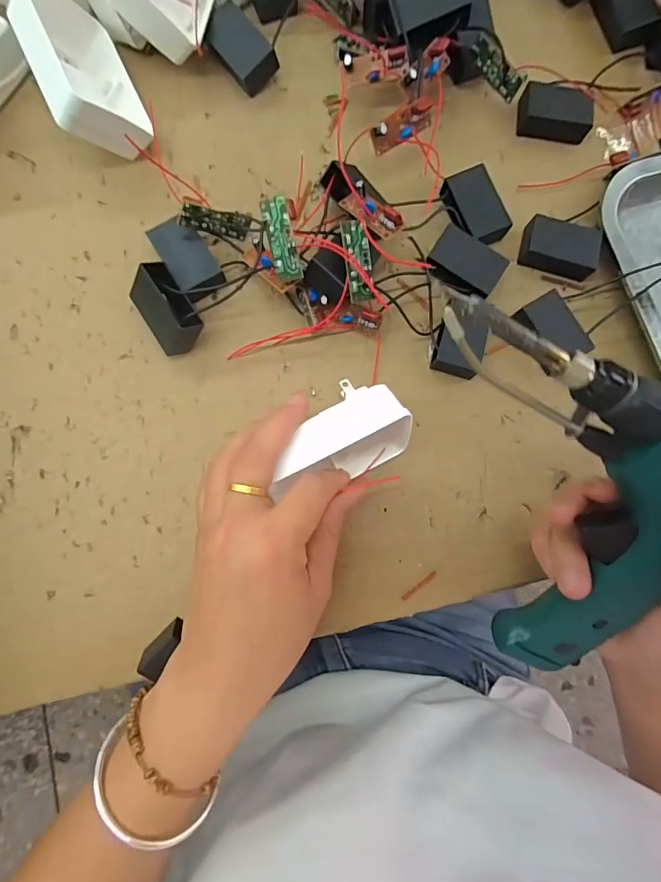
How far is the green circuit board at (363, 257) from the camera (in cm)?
24.8
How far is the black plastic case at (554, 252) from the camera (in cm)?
28.9
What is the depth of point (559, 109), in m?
0.29
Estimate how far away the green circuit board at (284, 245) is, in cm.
24.4
